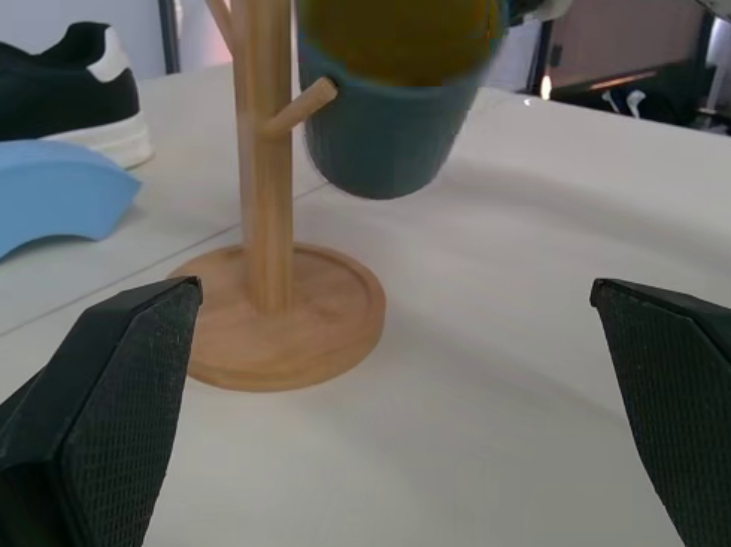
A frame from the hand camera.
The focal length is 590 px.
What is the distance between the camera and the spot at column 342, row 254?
about 36 centimetres
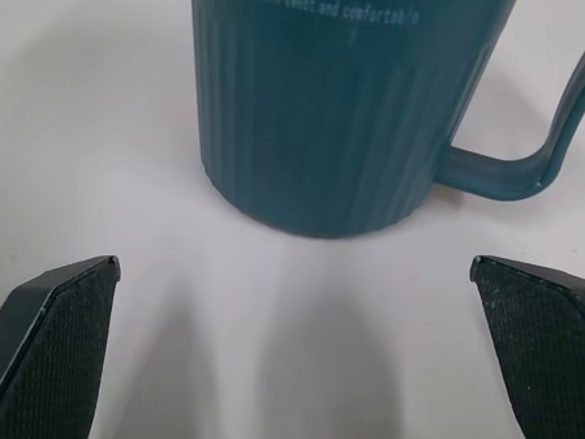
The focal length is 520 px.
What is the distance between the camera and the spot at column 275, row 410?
about 11 centimetres
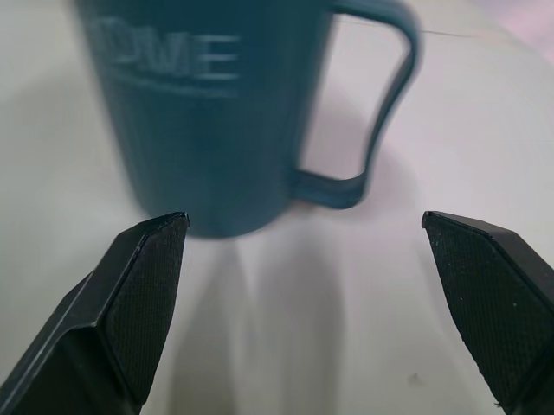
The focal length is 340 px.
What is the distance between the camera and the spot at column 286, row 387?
about 10 centimetres
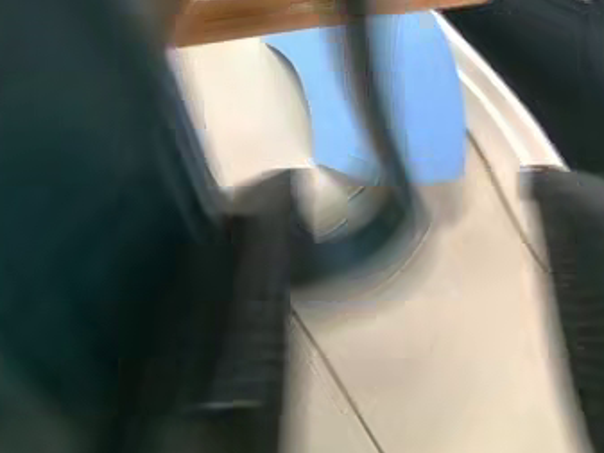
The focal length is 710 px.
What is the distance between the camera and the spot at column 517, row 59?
about 35 centimetres
